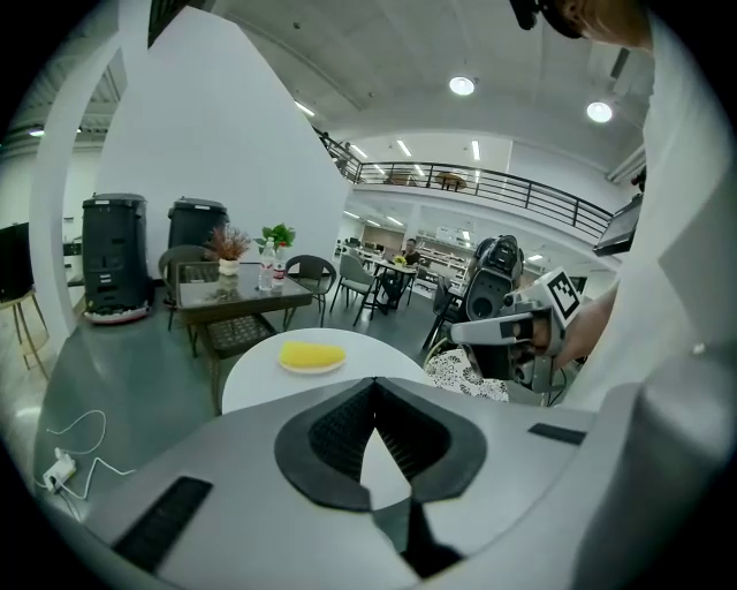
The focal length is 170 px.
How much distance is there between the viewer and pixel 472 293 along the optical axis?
4.229 feet

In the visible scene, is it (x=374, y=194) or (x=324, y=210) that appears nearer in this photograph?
(x=324, y=210)

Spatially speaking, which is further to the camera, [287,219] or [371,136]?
[371,136]

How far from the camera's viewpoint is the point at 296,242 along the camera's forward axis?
9.069 feet

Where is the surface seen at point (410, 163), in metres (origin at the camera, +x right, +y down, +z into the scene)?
(1.152, -3.825, 4.369)

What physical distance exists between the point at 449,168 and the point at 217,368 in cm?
591.0

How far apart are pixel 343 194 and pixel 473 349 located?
3863 mm

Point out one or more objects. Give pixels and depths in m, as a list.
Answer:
- corn cob [312,354]: 0.390 m

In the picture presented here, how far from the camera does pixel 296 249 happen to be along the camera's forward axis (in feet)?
9.19

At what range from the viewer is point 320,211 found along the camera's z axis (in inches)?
117.75

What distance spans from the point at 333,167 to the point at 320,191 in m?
0.58

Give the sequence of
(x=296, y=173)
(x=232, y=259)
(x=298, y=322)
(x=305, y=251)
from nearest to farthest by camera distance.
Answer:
(x=232, y=259), (x=298, y=322), (x=296, y=173), (x=305, y=251)

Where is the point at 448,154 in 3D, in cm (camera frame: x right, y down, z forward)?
(238.0, -426.2, 428.6)

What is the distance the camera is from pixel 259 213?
2058 millimetres

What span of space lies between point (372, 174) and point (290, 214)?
390.5 cm

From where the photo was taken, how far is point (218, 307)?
0.52 metres

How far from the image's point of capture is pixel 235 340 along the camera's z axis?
790mm

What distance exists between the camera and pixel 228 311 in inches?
21.97
